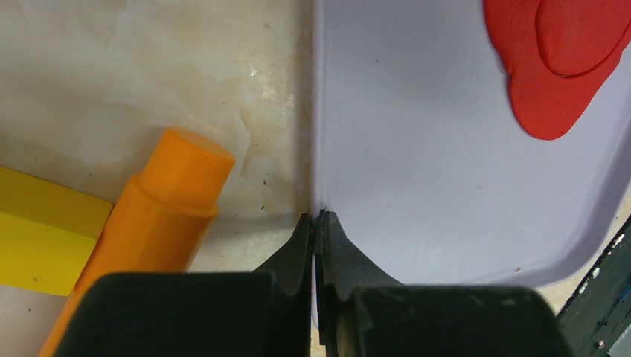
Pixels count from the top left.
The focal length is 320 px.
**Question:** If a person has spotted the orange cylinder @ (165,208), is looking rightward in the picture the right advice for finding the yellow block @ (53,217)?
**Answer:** No.

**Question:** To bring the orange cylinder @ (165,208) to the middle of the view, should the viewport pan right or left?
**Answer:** Left.

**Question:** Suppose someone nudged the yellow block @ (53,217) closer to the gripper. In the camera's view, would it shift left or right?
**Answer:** Right.

